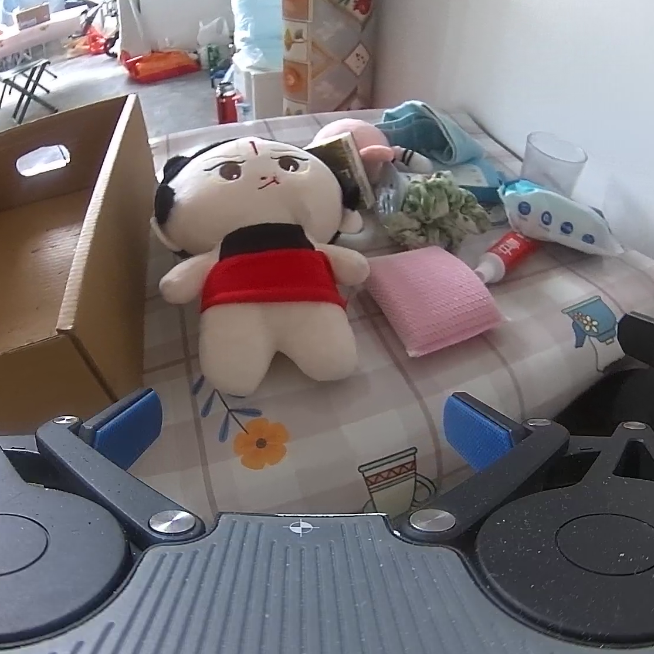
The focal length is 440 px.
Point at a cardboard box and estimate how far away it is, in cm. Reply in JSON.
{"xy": [39, 14], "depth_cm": 179.4}
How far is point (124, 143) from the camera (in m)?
0.360
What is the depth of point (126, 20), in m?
2.082
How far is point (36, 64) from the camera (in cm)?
172.4
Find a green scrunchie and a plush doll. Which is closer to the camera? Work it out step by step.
Green scrunchie: at (440, 212), depth ≈ 36.7 cm
Plush doll: at (254, 212), depth ≈ 29.7 cm
Depths: 29.7 < 36.7
Closer to the camera: plush doll
